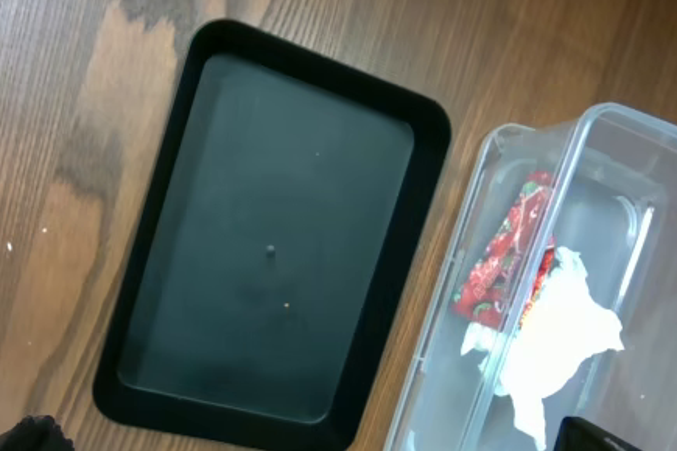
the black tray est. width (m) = 0.20
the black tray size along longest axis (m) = 0.29
